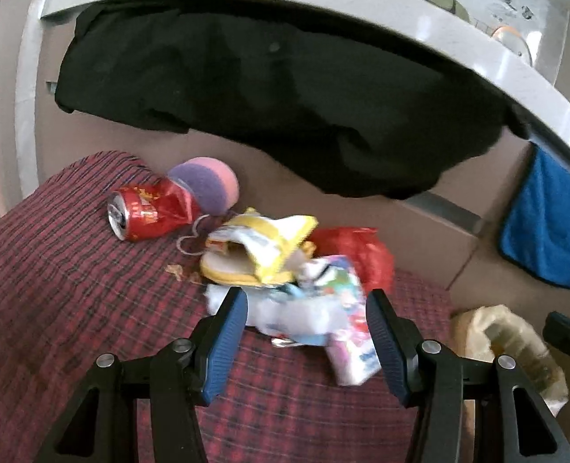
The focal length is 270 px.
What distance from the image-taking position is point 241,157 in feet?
1.11

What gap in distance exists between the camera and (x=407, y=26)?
0.20m

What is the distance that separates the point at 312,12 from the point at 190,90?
0.564 ft

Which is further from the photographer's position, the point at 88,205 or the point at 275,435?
the point at 88,205

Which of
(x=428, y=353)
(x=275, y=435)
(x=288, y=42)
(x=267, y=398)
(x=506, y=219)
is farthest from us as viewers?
(x=506, y=219)

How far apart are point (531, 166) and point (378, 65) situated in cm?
23.7

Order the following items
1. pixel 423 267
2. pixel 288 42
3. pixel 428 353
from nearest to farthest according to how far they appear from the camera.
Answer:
pixel 428 353, pixel 288 42, pixel 423 267

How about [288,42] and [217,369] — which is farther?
[288,42]

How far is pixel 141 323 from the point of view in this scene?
196 millimetres

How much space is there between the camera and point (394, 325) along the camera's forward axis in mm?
86

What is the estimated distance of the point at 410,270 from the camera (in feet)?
1.18

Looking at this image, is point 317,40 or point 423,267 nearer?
point 317,40

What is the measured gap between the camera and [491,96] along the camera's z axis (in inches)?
6.60

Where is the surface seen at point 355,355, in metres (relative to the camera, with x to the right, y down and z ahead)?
(0.054, 0.099, 0.193)

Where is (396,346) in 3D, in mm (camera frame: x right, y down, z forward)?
(35, 38, 76)

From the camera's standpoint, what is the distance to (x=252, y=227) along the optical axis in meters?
0.23

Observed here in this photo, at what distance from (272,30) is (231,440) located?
0.38m

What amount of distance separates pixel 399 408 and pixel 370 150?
0.24m

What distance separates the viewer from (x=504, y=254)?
0.29 metres

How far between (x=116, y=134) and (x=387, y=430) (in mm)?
520

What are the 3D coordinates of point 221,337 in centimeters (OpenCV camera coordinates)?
(-2.2, 3.6, 8.5)

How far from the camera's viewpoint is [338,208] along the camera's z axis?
341 millimetres

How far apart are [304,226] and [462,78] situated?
220mm
